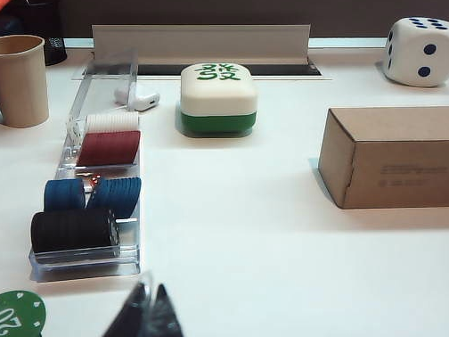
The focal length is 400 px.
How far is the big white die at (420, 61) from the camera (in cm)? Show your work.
Actual span ≈ 9.9 cm
Edges: (417, 85), (428, 18)
Apparent span = sqrt((428 - 417)^2 + (85 - 18)^2) = 68 px
Depth = focal length * actual span / apparent span = 400 * 9.9 / 68 = 58.2 cm
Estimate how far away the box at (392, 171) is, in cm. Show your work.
Actual span ≈ 9.0 cm
Edges: (391, 107), (393, 207)
Apparent span = sqrt((393 - 391)^2 + (207 - 107)^2) = 100 px
Depth = focal length * actual span / apparent span = 400 * 9.0 / 100 = 36.0 cm
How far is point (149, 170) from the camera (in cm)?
40.4
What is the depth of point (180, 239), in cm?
32.1
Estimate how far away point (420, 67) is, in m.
0.567
